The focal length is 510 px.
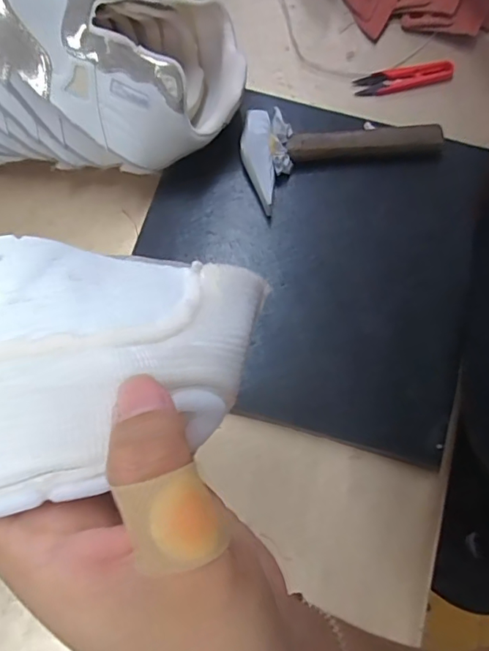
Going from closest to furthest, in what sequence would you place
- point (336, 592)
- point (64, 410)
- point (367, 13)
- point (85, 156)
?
point (64, 410), point (336, 592), point (85, 156), point (367, 13)

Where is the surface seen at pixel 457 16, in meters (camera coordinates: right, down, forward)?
(0.220, -0.320, 0.525)

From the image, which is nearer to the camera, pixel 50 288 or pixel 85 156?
pixel 50 288

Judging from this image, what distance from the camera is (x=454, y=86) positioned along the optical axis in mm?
526

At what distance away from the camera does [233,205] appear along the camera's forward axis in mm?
478

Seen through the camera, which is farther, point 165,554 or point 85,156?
point 85,156

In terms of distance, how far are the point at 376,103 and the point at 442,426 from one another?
0.332 metres

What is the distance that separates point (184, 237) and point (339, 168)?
0.531 ft

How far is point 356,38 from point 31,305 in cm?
52.7

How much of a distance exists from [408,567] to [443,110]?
443mm

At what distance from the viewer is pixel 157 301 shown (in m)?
0.171

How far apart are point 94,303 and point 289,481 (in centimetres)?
32.2

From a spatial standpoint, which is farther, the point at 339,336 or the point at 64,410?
the point at 339,336

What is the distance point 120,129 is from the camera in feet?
1.390

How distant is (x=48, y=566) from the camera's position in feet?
0.425

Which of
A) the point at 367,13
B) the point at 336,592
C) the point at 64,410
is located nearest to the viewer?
the point at 64,410

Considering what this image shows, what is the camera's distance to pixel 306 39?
0.544 meters

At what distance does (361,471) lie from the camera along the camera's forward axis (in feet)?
1.442

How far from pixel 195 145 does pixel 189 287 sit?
297 millimetres

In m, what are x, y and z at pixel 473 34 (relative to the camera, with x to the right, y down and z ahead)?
(0.239, -0.305, 0.530)

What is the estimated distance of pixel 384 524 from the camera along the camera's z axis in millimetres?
431

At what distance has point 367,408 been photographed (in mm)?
426

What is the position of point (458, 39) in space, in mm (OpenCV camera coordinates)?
(225, -300, 532)
